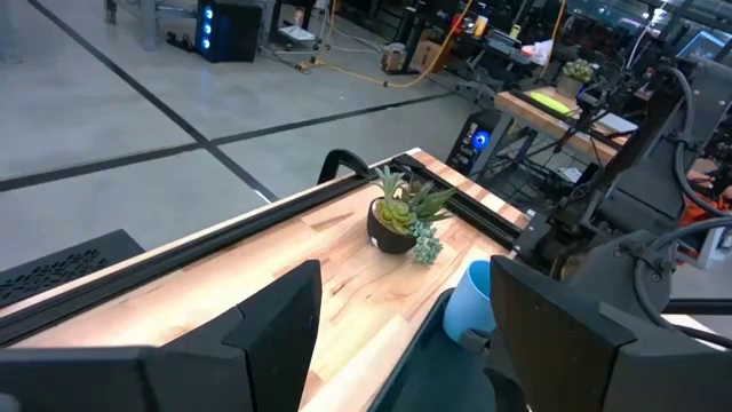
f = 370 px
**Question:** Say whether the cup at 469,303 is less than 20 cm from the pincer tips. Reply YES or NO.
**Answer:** NO

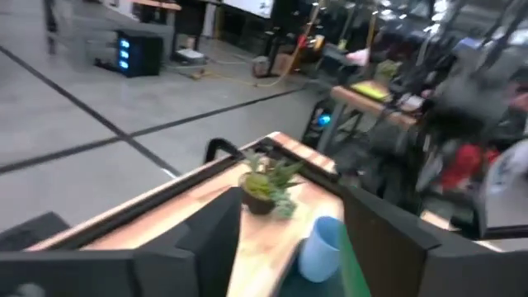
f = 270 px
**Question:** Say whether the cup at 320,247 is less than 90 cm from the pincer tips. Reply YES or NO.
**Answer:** YES

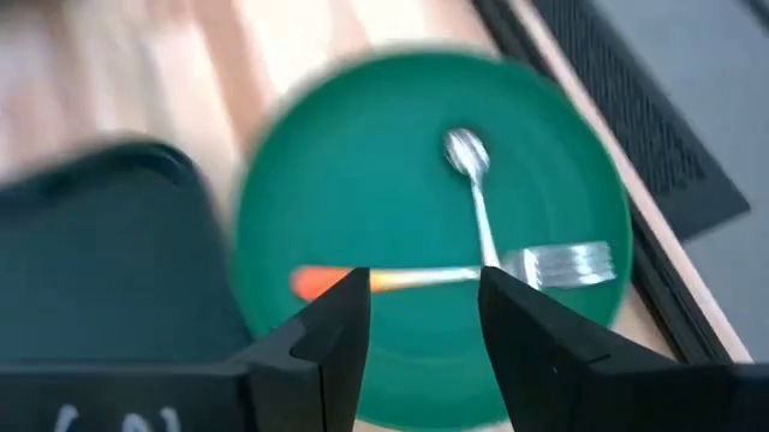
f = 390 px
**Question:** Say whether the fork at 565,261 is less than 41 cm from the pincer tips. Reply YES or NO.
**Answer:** YES

